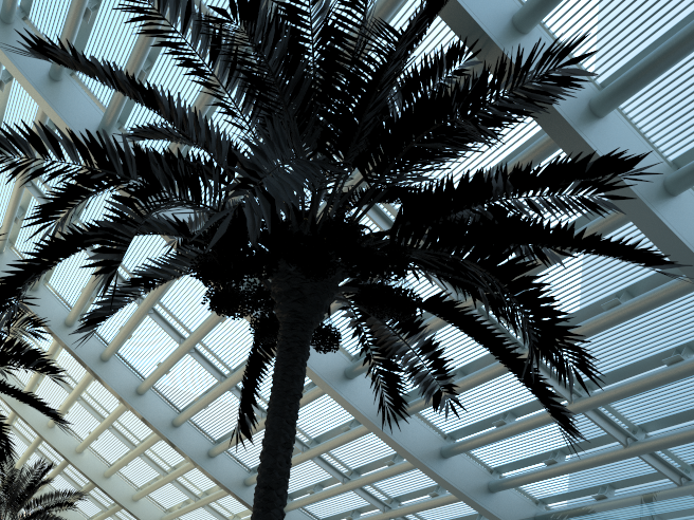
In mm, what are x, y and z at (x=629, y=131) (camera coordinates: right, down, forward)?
(2443, -1073, 8497)

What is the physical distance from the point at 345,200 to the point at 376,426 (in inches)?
237

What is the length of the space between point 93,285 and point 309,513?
670 centimetres

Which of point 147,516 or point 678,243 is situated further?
point 147,516

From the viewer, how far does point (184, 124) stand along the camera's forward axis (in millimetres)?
6810

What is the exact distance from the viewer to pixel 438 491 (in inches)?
596

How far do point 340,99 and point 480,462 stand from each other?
891 cm

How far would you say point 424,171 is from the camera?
6892mm

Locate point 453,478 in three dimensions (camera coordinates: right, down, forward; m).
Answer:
(1.61, 3.24, 13.57)

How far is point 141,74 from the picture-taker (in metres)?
12.0

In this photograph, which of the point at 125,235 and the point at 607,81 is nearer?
the point at 125,235

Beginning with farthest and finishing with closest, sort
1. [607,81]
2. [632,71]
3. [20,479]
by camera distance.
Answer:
1. [20,479]
2. [607,81]
3. [632,71]

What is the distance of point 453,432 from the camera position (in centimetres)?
1378

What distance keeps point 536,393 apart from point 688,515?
3098mm

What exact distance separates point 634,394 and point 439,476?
152 inches

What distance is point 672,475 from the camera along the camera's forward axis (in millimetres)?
11619

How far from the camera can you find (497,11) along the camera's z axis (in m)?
8.24

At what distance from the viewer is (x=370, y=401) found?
44.0ft

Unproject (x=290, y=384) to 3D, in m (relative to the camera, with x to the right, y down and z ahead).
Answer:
(-0.41, 0.89, 6.63)

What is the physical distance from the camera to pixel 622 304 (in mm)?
9734

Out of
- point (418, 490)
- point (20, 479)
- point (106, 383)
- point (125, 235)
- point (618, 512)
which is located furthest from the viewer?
point (20, 479)

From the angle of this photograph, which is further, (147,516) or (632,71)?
(147,516)

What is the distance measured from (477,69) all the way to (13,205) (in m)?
10.2
